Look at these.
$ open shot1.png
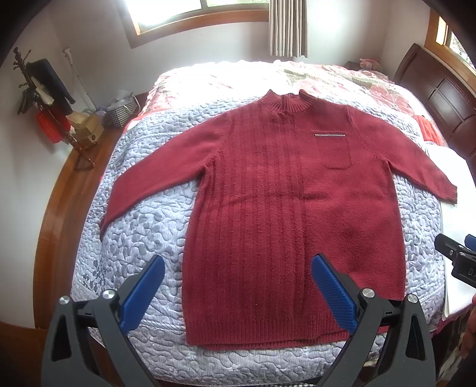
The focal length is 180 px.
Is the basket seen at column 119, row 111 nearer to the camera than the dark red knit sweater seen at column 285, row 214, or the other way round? Between the dark red knit sweater seen at column 285, row 214 and the basket seen at column 119, row 111, the one that comes first in depth is the dark red knit sweater.
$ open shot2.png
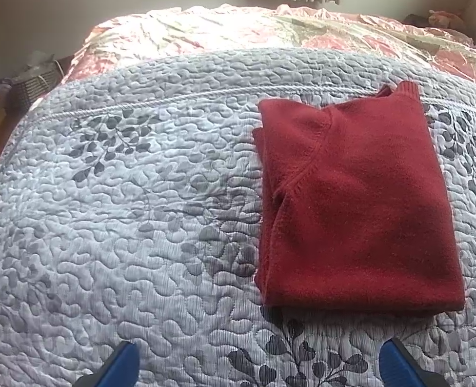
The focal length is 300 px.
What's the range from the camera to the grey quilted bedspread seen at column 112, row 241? The picture puts the grey quilted bedspread seen at column 112, row 241 at a depth of 0.311 metres.
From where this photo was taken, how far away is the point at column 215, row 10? From the lens, the point at column 215, row 10 is about 1.287 metres away.
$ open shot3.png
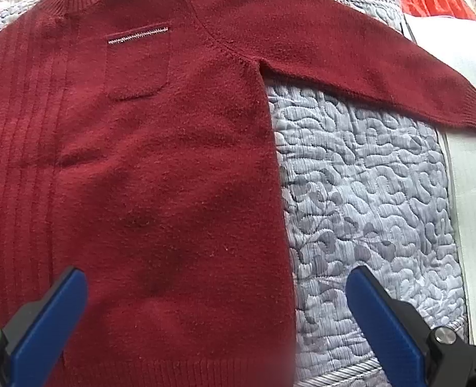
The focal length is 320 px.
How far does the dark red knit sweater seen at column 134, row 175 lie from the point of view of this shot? The z-distance from the camera to the dark red knit sweater seen at column 134, row 175 is 0.357 metres.
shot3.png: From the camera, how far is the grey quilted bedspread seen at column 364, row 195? The camera is separated from the grey quilted bedspread seen at column 364, row 195 by 0.367 metres.
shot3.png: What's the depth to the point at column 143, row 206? Measured from the camera, the point at column 143, row 206 is 0.346 metres away.
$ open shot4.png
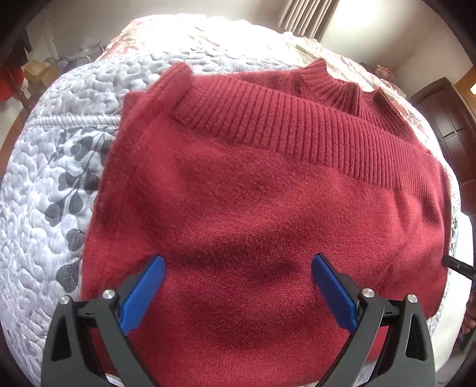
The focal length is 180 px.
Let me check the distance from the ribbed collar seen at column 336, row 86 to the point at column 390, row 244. A string stretched from the ribbed collar seen at column 336, row 86 to the point at column 390, row 244 would measure 0.196 metres.
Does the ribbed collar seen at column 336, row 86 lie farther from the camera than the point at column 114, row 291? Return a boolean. True
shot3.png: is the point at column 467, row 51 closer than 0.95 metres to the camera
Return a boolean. True
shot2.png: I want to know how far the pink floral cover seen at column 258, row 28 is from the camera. The scene depth at the pink floral cover seen at column 258, row 28 is 1.182 metres.
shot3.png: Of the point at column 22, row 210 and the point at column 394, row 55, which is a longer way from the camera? Of the two, the point at column 22, row 210 and the point at column 394, row 55, the farther is the point at column 394, row 55.
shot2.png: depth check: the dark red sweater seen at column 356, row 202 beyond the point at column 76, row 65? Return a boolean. False
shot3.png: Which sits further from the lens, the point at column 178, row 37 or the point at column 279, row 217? Looking at the point at column 279, row 217 and the point at column 178, row 37, the one further back is the point at column 178, row 37.
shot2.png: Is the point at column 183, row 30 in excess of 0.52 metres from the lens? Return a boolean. True
